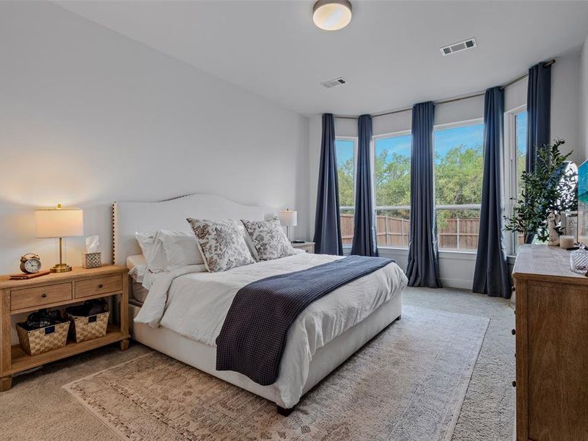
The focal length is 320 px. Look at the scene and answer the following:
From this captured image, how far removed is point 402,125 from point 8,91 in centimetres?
478

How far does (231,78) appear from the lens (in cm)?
395

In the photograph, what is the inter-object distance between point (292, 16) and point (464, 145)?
3.33m

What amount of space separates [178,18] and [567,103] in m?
4.05

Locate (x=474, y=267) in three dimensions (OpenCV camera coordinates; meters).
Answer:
(2.61, 0.68, 4.61)

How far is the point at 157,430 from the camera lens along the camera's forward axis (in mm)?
1684

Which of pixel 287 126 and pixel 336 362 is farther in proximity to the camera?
pixel 287 126

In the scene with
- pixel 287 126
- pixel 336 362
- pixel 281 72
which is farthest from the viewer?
pixel 287 126

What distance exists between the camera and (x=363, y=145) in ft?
17.5

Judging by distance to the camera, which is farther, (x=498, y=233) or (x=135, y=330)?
(x=498, y=233)

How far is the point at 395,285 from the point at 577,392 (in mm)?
1808

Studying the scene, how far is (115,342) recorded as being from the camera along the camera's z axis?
2689 mm

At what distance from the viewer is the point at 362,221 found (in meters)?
5.30

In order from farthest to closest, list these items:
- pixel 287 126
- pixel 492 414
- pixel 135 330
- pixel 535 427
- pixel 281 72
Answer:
1. pixel 287 126
2. pixel 281 72
3. pixel 135 330
4. pixel 492 414
5. pixel 535 427

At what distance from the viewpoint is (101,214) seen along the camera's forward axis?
9.46ft

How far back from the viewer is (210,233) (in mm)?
2819

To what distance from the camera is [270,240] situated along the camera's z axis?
3.41 m

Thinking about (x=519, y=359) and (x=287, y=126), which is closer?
(x=519, y=359)

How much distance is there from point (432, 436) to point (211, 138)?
11.5 ft

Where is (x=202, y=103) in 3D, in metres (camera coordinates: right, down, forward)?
(-1.07, -1.38, 3.77)

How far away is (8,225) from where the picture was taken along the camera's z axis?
2.37 m

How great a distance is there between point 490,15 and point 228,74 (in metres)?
2.71

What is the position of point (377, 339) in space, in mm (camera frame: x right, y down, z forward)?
(745, 1059, 2855)
